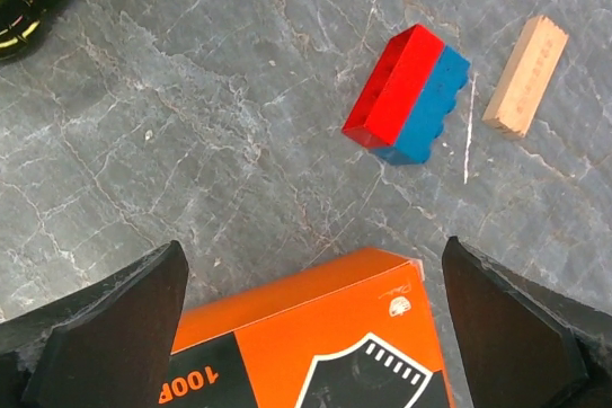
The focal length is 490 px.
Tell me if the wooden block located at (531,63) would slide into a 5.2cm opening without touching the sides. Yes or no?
Yes.

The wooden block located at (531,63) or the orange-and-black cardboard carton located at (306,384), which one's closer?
Should be the orange-and-black cardboard carton.

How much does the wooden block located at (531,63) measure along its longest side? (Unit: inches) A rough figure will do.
That's around 3in.

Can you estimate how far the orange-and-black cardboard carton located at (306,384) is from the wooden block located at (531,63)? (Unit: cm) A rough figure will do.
About 23cm.

